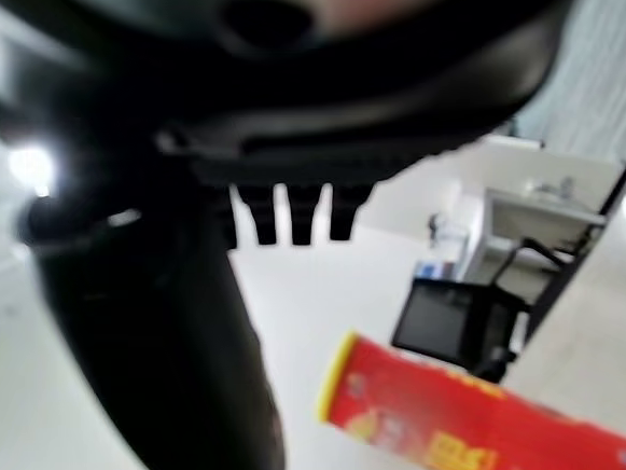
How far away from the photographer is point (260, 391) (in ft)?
0.262

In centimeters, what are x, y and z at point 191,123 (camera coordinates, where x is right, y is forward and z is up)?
(-2.0, 5.5, 1.9)

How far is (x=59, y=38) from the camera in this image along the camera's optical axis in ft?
0.144

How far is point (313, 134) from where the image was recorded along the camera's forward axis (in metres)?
0.060

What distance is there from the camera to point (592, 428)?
7.24 inches

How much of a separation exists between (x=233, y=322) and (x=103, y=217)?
3.3cm

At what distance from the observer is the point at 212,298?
0.066 metres

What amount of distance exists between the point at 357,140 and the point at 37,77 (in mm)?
52

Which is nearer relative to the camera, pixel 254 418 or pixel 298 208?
pixel 254 418

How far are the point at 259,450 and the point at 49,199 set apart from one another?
7.4cm

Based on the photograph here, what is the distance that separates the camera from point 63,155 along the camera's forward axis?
0.055m

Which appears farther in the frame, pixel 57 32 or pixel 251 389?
pixel 251 389

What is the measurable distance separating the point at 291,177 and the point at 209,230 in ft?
0.071

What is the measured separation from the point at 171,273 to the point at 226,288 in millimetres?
14

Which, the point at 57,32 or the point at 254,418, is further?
the point at 254,418

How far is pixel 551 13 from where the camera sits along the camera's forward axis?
0.158 ft

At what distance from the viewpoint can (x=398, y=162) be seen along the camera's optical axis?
0.071 meters

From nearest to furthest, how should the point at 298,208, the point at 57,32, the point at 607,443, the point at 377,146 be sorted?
1. the point at 57,32
2. the point at 377,146
3. the point at 298,208
4. the point at 607,443

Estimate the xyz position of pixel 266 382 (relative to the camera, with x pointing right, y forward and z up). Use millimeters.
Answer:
(-13, 85, -40)

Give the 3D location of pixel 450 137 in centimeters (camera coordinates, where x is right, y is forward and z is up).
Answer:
(2.6, 6.5, 1.9)

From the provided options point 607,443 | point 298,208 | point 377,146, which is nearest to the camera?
point 377,146

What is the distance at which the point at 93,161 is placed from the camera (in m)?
0.056

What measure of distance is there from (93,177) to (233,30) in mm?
35
